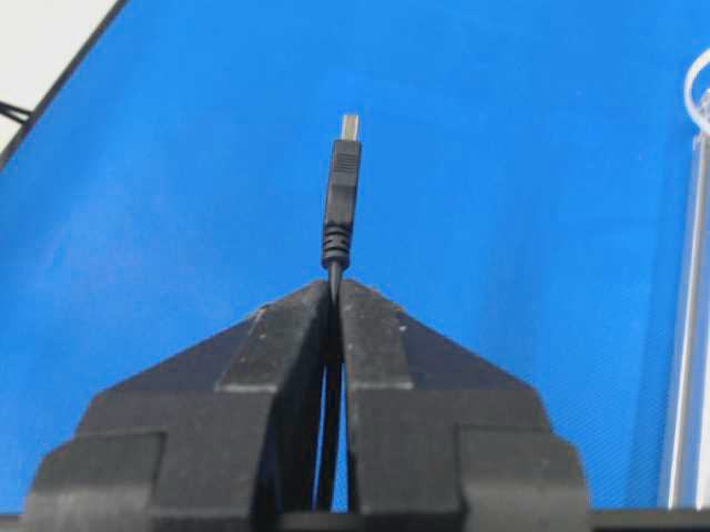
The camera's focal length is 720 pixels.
Question: Is the gap between the camera and point (x=433, y=88) smaller than 70 cm?
Answer: yes

Question: distance point (x=225, y=175) and point (x=211, y=433)
Answer in a sentence.
Answer: Measured point to point, point (x=225, y=175) and point (x=211, y=433) are 22.4 cm apart.

Question: Say whether point (x=225, y=175) sits closer to the lens than point (x=211, y=433) does.
Answer: no

Question: What is the depth value of point (x=90, y=346)? Answer in a sentence.
Answer: Looking through the camera, point (x=90, y=346) is about 25.0 cm away.

Question: What's the depth of point (x=386, y=389) in this frame? Answer in a sentence.
Answer: Point (x=386, y=389) sits 8.2 cm from the camera.

Question: Of the two, point (x=440, y=346) and point (x=202, y=210), which is closest to the camera? Answer in a sentence.
Answer: Of point (x=440, y=346) and point (x=202, y=210), nearest the camera position is point (x=440, y=346).

Question: Work out how far point (x=90, y=346) is from point (x=202, y=210). Answer in a sentence.
Answer: Measured point to point, point (x=90, y=346) and point (x=202, y=210) are 6.6 cm apart.

